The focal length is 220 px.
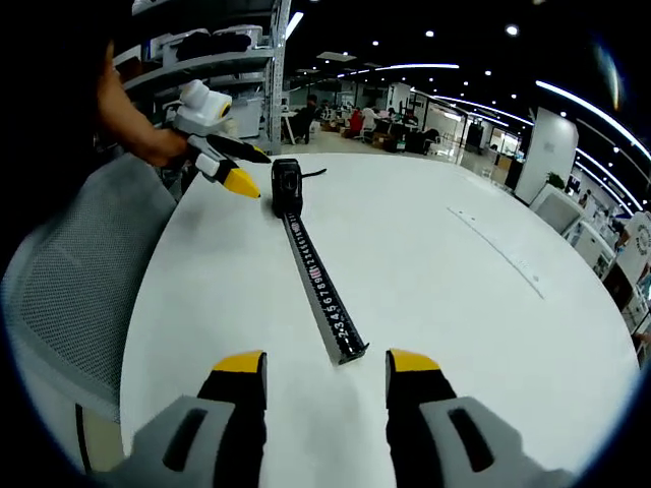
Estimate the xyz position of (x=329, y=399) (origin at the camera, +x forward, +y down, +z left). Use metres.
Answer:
(0.142, 0.118, 0.000)

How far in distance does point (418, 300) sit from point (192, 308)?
0.251 meters

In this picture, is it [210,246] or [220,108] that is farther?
[210,246]

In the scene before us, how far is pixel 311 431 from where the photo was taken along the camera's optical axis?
0.119 meters

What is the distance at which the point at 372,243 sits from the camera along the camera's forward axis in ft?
0.995

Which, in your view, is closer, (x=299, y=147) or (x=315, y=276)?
(x=315, y=276)

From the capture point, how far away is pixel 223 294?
0.213m

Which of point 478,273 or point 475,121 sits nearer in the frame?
point 478,273

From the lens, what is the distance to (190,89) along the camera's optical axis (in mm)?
169

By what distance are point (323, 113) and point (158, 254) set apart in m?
5.922

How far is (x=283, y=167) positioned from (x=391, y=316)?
0.258 metres

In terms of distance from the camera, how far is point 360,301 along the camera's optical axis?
8.79 inches

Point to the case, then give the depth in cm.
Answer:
(287, 186), 31.2 cm

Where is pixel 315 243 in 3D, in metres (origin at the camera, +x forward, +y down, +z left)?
(0.294, -0.010, 0.018)

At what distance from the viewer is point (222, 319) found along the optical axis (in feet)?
0.619

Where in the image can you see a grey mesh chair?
(72, 285)

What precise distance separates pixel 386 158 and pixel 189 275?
0.736 meters

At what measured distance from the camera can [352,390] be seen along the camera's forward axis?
5.84 inches

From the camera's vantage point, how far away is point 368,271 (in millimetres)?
259
